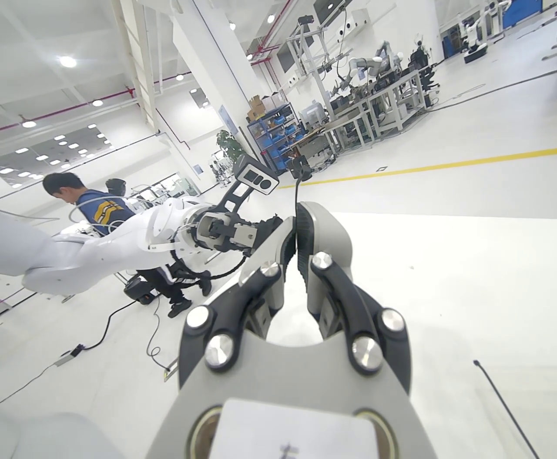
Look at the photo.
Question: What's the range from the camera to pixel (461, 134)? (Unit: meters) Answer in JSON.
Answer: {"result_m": 2.27}

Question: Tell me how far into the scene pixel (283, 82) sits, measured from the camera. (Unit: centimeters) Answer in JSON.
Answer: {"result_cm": 596}

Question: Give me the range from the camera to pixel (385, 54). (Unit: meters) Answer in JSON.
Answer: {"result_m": 3.34}

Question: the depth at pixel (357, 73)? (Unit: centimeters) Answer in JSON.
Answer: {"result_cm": 344}

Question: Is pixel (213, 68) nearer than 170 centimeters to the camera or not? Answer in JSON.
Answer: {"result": false}

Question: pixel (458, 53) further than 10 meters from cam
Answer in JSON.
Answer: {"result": false}

